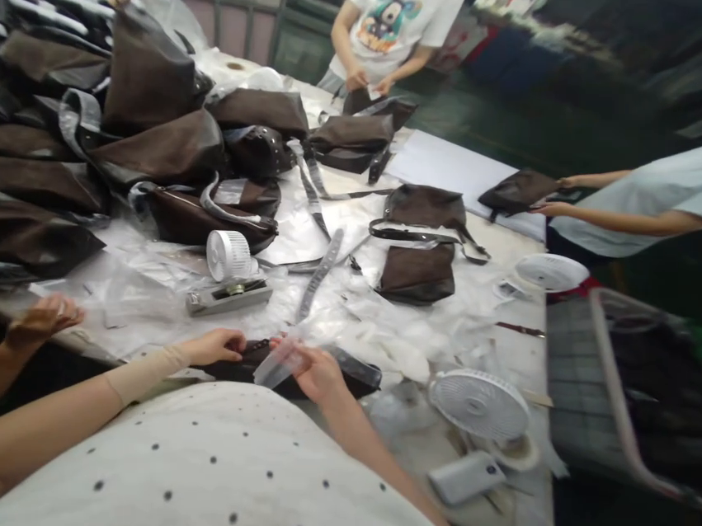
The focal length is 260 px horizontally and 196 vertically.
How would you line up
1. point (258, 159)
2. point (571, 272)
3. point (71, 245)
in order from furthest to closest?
point (571, 272)
point (258, 159)
point (71, 245)

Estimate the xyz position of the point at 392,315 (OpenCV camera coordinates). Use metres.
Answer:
(0.107, 0.194, 0.789)

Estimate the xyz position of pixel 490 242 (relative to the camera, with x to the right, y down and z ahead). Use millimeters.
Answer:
(531, -110, 1250)

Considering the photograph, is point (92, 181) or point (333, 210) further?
point (333, 210)

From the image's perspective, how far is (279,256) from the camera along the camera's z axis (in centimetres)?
80.4

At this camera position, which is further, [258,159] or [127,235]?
[258,159]

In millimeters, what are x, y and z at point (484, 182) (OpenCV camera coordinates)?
(600, -506, 1474)

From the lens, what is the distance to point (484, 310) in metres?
0.94

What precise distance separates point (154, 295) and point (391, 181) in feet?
3.54

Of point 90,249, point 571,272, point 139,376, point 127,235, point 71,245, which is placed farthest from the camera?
point 571,272

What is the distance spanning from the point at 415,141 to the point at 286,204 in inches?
38.83

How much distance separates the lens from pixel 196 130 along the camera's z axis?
1.995 ft

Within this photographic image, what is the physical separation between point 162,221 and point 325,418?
2.234ft

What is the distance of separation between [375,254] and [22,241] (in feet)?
3.03

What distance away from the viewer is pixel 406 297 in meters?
0.82

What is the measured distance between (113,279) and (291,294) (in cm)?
44.5

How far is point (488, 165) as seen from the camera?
1.59m

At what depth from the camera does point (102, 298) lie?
1.618 ft

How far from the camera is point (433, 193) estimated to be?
115.3 centimetres

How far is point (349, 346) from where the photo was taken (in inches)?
27.15

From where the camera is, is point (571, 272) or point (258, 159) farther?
point (571, 272)

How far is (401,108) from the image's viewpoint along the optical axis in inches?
53.61

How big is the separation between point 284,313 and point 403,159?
1.16 meters
